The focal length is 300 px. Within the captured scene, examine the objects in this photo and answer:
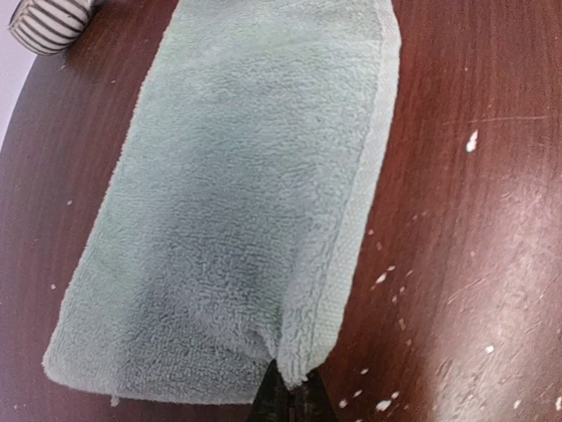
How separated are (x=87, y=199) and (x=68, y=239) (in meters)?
0.035

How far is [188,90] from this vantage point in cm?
13.7

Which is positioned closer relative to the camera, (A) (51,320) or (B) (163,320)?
(B) (163,320)

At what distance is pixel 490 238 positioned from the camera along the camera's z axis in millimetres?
88

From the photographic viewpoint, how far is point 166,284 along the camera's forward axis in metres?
0.121

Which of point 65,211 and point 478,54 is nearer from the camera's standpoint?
point 478,54

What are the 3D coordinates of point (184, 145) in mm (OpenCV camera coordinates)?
(-49, -35, 131)

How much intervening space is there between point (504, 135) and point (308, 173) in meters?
0.079

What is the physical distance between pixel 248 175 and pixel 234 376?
8.2 centimetres

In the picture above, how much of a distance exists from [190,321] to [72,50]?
1.014ft

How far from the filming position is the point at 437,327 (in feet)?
0.297

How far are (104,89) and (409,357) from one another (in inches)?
9.74

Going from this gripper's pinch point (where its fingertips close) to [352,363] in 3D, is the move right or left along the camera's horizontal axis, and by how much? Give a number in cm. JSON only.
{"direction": "right", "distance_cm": 2.3}

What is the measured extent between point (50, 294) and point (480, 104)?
29.1 cm

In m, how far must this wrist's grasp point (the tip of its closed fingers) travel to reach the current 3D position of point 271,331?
0.017

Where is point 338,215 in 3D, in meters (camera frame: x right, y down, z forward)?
(0.018, -0.002, 0.105)

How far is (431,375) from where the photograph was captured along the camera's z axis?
0.089 metres

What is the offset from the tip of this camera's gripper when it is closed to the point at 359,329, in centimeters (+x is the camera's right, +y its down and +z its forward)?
(2.5, -1.3, 0.7)

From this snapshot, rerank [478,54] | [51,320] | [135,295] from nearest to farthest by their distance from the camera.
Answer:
[478,54], [135,295], [51,320]

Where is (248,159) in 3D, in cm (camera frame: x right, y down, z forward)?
(-1.7, -2.5, 11.9)

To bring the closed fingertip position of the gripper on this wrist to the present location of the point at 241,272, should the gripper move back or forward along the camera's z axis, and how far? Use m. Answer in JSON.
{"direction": "forward", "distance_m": 0.018}

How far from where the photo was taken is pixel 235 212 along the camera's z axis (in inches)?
4.61

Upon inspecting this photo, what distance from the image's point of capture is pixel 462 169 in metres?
0.094

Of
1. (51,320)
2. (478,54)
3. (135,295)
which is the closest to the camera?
(478,54)

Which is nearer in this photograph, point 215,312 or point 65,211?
point 215,312

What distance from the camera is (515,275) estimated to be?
83 millimetres

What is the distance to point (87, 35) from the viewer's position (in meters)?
0.211
